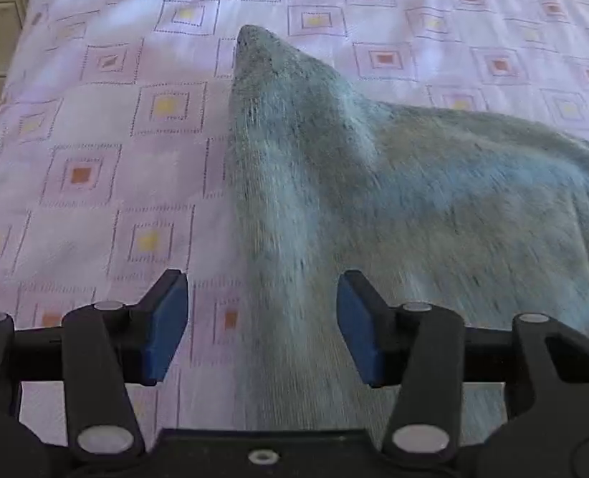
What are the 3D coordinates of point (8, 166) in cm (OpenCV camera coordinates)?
(-15.1, -3.5, 25.4)

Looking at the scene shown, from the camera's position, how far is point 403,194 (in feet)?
0.73

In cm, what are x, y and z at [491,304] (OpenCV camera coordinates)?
(7.6, 2.7, 19.8)

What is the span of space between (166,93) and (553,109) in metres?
0.24

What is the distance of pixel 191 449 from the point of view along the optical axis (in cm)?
6.3

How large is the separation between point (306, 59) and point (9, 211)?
0.543ft

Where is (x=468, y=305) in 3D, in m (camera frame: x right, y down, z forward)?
(0.066, 0.027, 0.196)

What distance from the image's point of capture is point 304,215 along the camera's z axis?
21.5 cm

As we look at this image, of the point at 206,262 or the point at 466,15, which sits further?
the point at 466,15

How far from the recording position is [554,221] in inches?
8.76

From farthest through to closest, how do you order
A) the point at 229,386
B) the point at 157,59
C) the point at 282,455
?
1. the point at 157,59
2. the point at 229,386
3. the point at 282,455

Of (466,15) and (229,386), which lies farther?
(466,15)

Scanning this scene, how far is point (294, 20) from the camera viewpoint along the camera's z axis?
0.33 metres

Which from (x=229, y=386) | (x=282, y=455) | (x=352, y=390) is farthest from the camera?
(x=229, y=386)

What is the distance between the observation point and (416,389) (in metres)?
0.08

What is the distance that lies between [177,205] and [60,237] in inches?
2.29

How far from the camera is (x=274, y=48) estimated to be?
24.8cm

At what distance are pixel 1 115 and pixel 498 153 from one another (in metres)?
0.27

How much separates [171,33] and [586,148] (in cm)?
24.7

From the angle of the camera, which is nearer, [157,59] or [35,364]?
[35,364]

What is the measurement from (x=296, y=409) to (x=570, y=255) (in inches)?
5.36

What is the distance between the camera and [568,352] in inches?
3.42

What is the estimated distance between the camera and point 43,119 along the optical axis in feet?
0.88
